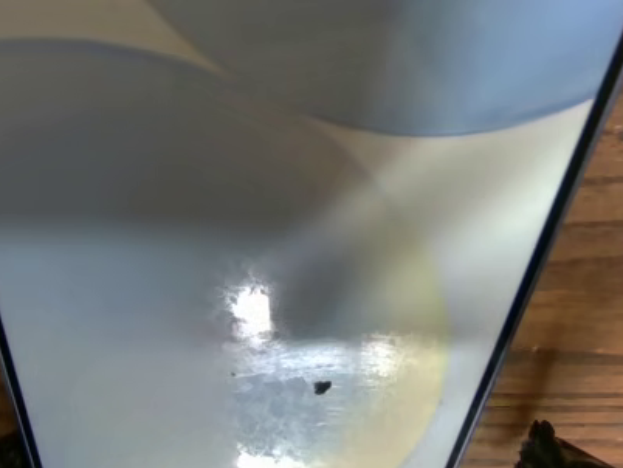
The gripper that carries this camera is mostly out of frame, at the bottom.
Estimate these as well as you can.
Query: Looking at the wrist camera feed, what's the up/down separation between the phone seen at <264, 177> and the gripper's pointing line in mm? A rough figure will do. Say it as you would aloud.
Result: up fifty-five millimetres
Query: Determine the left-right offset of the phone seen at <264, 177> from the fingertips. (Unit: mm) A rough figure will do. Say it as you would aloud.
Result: left two millimetres
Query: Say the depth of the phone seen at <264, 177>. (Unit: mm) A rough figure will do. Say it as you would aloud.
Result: sixty-seven millimetres
